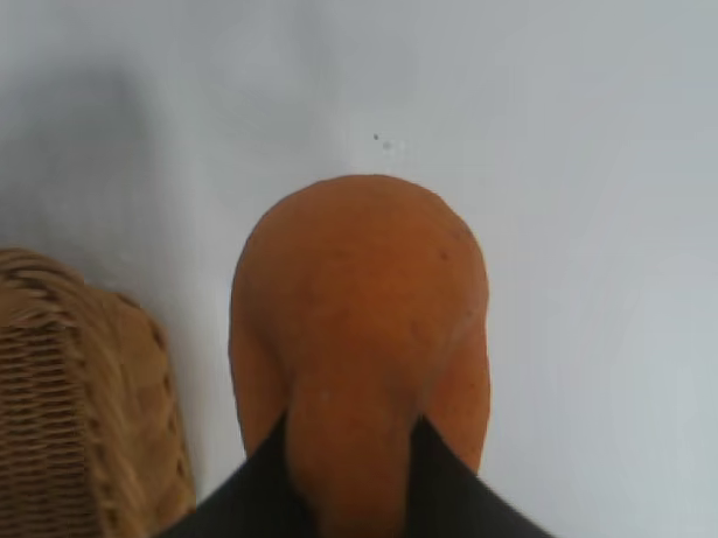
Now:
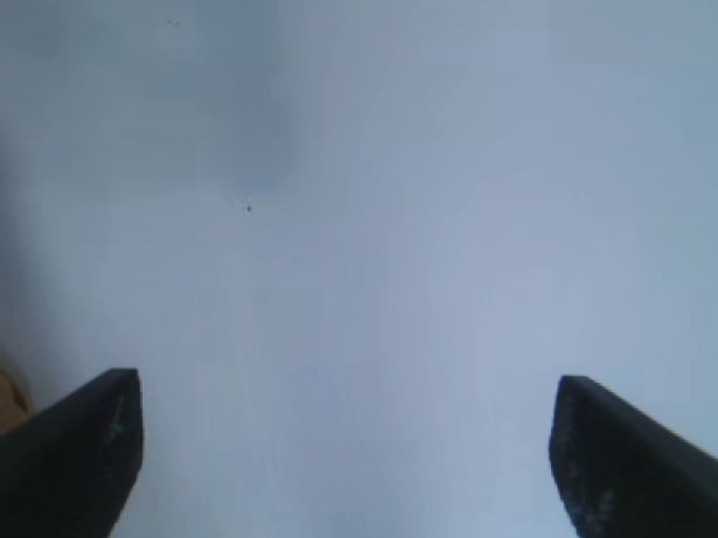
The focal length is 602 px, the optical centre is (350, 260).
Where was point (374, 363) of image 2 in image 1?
[534, 313]
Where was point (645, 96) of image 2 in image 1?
out of view
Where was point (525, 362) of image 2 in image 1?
out of view
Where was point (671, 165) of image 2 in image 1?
out of view
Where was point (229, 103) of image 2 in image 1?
[386, 24]
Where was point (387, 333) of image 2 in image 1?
[550, 278]
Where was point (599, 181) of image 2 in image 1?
out of view
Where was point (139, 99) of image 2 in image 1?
[298, 25]
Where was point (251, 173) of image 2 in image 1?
[405, 97]
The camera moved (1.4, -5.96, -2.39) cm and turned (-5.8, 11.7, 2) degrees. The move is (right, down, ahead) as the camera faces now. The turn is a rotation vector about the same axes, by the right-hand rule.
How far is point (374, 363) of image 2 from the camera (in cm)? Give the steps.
Match in image 1: (534, 313)
Lens distortion: small
Corrected for the turn = (534, 313) rotated by (5.8, -11.7, -2) degrees = (406, 247)
Parallax in y = 247 − 363 = -116 px
Pixels from centre = 247 − 260 = -13 px
Depth = (focal length × move down − pixels from centre × move ahead) / parallax = (602 × (-5.96) − (-13) × (-2.39)) / (-116) = (-3587.92 − 31.07) / (-116) = -3618.99 / (-116) = 31.2 cm
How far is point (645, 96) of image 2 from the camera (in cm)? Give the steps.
Match in image 1: out of view, so can't triangulate
Estimated depth ≈ 29.3 cm
